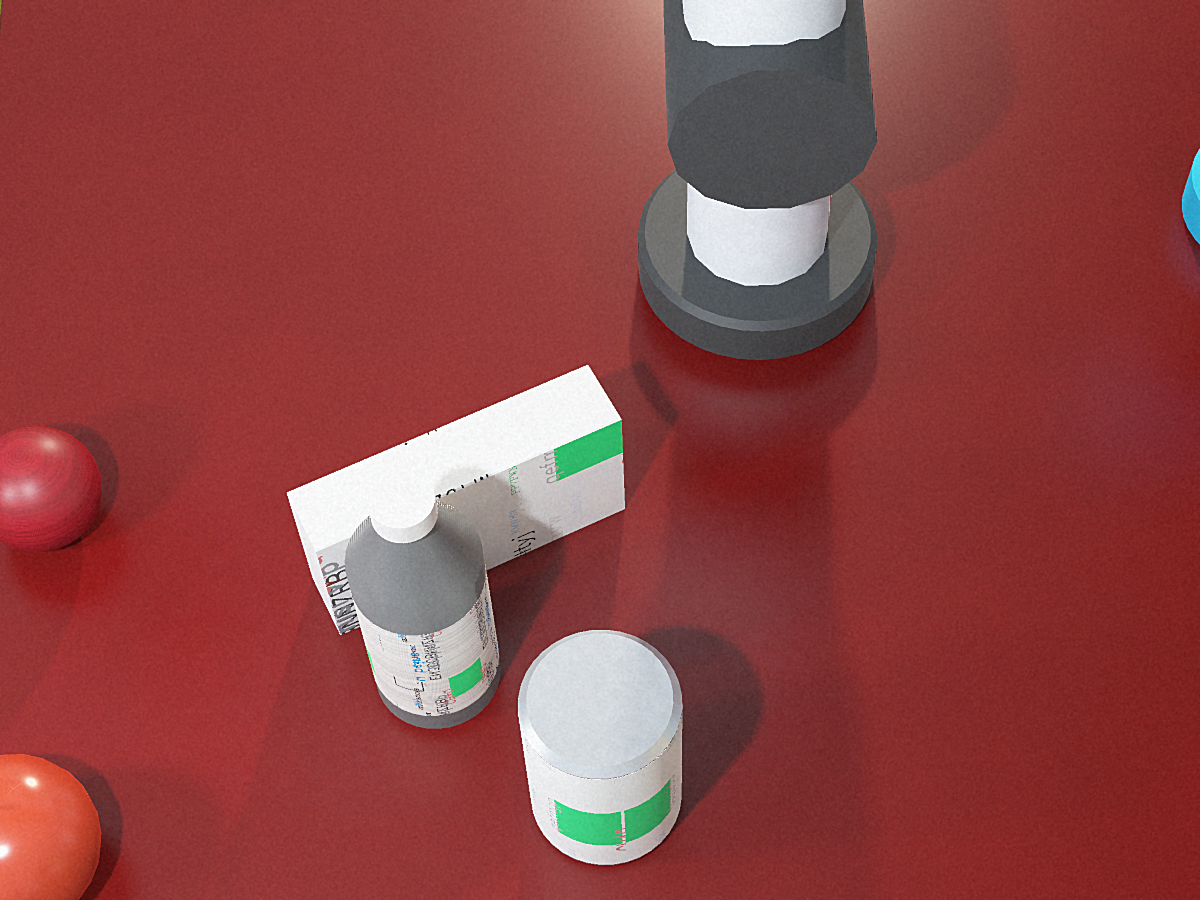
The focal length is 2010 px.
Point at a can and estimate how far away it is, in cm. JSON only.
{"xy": [602, 745], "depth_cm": 88.6}
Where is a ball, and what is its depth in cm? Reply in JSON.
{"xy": [46, 489], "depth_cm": 103.0}
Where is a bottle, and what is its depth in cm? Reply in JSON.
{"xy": [423, 604], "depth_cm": 91.3}
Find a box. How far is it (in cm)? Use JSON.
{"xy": [486, 472], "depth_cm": 99.3}
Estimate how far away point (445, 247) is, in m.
1.184
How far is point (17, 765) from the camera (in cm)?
93.4
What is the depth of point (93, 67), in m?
1.272
